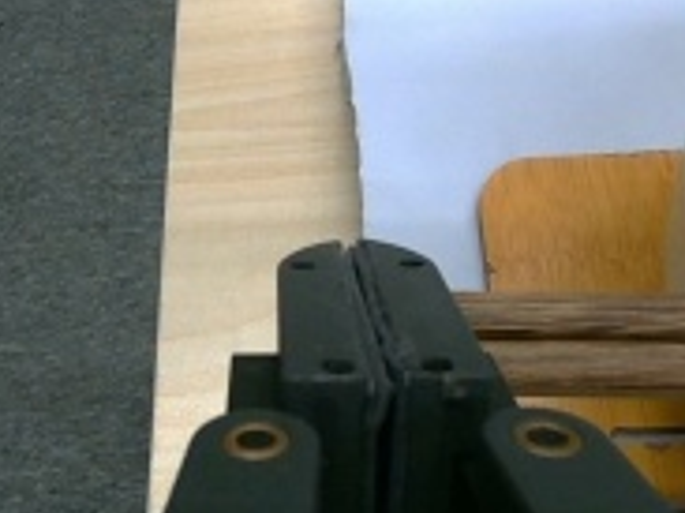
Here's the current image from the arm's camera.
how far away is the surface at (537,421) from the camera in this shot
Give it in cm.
~7.4 centimetres
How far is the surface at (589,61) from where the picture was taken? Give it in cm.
~21.8 centimetres
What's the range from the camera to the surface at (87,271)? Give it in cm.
~91.7 centimetres
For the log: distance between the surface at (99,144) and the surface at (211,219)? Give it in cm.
~82.0 centimetres
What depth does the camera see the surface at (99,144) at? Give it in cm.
~98.9 centimetres
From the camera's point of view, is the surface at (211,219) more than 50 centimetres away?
no
